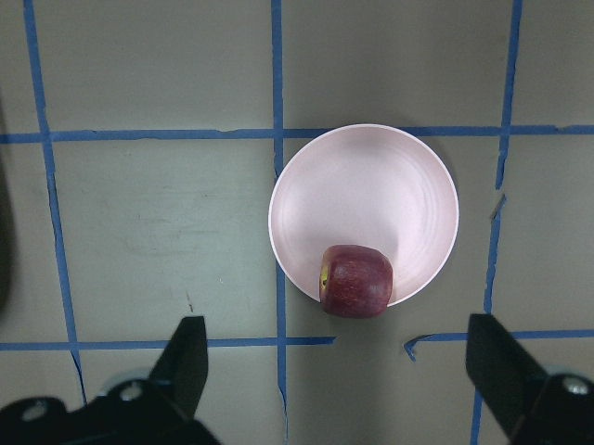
[request] So how far away from us is the apple at column 355, row 281 in this picture? Roughly is fine.
[reply] 0.41 m
[request] Please report the distance between the lens and the spot at pixel column 215, row 34. Roughly is fine.
[reply] 0.43 m
[request] How far from the camera would you say the spot at pixel column 312, row 255 is? Roughly is fine.
[reply] 0.48 m
[request] I need to know: is the spot at pixel column 145, row 152 nearer the camera than the spot at pixel column 538, row 410 is? (Y/N)
[reply] N
